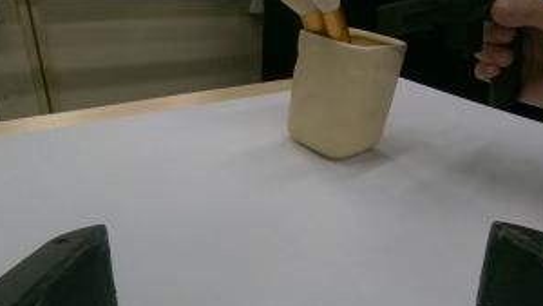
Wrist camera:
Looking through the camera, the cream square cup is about 13.4 inches away.
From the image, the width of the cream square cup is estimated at 3.8 inches.
